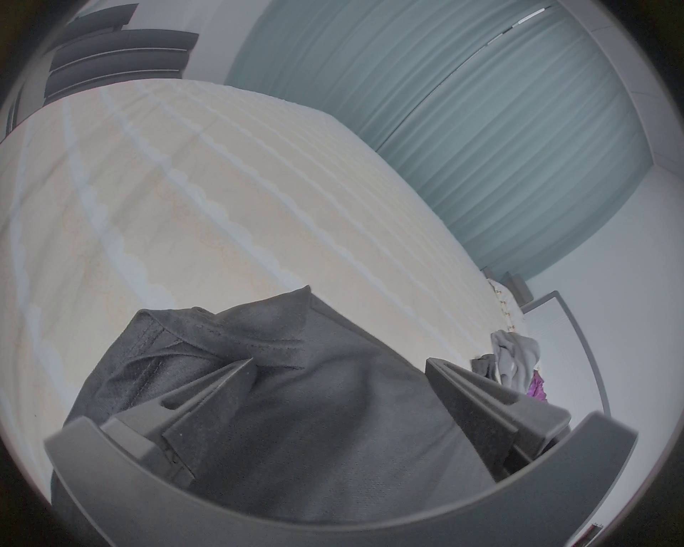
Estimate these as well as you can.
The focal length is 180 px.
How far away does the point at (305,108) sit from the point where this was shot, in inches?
24.9 inches or so.
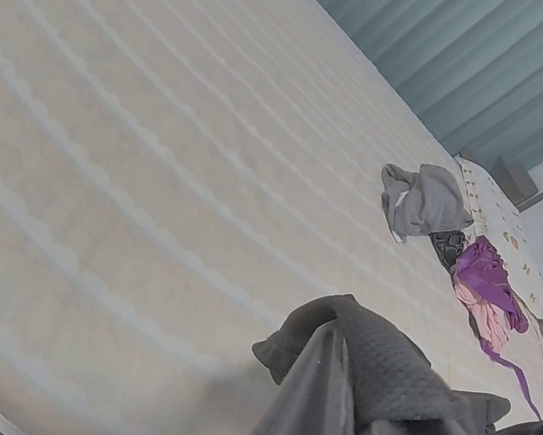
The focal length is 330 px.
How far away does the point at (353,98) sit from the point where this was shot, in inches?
33.2 inches or so.
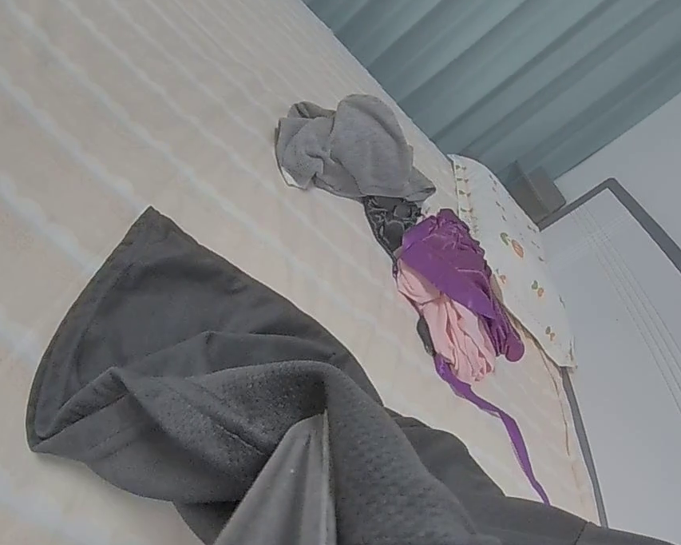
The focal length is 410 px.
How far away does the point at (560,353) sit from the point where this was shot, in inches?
38.5 inches or so.
